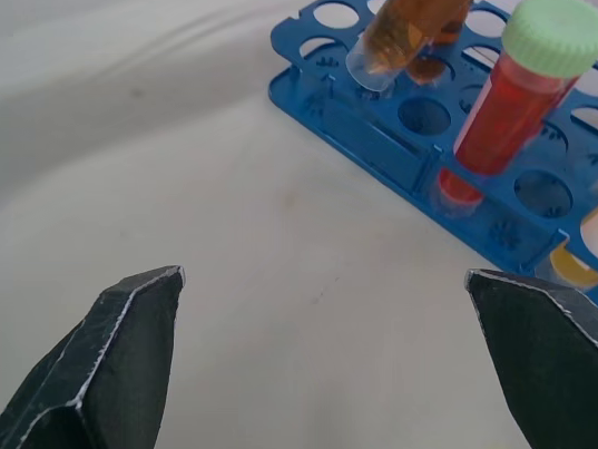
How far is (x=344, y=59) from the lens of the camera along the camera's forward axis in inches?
10.34

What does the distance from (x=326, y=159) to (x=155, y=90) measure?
12.8 centimetres

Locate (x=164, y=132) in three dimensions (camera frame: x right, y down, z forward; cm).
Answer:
(-8.7, -6.0, 28.4)

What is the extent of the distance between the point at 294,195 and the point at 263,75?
0.358ft

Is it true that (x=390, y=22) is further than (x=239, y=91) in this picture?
No

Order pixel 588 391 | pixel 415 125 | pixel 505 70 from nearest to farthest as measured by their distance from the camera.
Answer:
pixel 588 391 < pixel 505 70 < pixel 415 125

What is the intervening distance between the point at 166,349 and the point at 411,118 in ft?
0.688

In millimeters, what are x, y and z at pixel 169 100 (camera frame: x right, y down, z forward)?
(-88, -84, 299)

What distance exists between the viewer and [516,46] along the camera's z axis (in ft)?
0.546

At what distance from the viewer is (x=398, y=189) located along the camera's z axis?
26.4cm

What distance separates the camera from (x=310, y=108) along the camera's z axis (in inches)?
11.34

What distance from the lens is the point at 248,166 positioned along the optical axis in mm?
279

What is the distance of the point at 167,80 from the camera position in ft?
1.013

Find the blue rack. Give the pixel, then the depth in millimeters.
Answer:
[432, 133], 253 millimeters

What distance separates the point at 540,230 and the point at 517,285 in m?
0.148

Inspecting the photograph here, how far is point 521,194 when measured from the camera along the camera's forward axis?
226 millimetres

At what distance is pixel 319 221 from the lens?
264 mm

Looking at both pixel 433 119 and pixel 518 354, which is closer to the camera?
pixel 518 354
